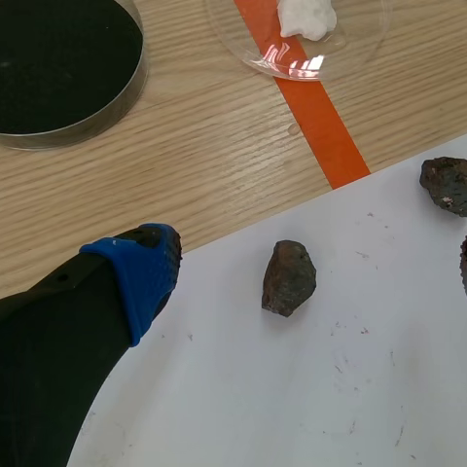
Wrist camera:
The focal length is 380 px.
Prompt: how wide would u say the dark brown stone at <289, 278> is
Response: 1.9 cm

Prompt: what depth is the dark brown stone at <289, 278> at
Options: 13.4 cm | 26.7 cm
Response: 13.4 cm

Prompt: What's the real length of the dark brown stone at <289, 278>, longest dimension?
Options: 11.1 cm | 2.7 cm | 5.5 cm
Response: 2.7 cm

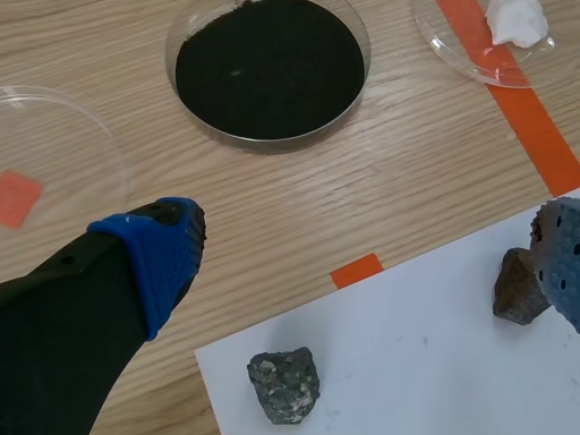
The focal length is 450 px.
Prompt: how wide would u say the dark stone at <286, 385> is
Options: 4.1 cm | 1.1 cm | 2.1 cm
Response: 2.1 cm

Prompt: what depth is the dark stone at <286, 385> at
Options: 9.2 cm | 14.0 cm
Response: 14.0 cm

